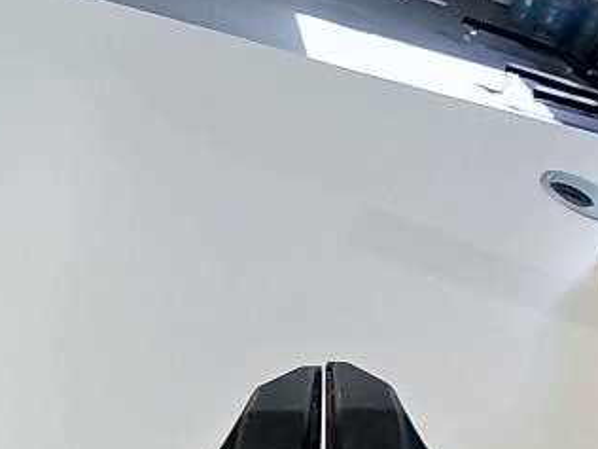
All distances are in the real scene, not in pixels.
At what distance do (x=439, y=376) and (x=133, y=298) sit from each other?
0.112 metres

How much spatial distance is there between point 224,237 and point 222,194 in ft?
0.109

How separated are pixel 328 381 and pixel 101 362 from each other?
0.108 m

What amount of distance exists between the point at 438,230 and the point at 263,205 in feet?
0.299

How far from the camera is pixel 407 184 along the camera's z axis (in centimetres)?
32.6

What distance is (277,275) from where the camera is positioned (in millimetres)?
229

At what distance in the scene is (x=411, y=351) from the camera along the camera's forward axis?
0.692 ft

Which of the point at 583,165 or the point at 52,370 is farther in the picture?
the point at 583,165

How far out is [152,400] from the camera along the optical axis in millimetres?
165

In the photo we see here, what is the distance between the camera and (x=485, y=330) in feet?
0.769

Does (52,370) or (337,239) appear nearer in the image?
(52,370)

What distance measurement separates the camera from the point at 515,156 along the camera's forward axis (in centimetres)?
40.9

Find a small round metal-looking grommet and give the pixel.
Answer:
[583,194]

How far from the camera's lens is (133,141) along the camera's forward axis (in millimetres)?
284

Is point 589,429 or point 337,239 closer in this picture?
point 589,429

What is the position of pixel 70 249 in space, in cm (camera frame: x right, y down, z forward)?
(-8.0, 1.0, 21.1)

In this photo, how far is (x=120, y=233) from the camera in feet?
0.738

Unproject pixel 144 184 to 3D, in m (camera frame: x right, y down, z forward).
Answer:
(-0.065, -0.016, 0.257)
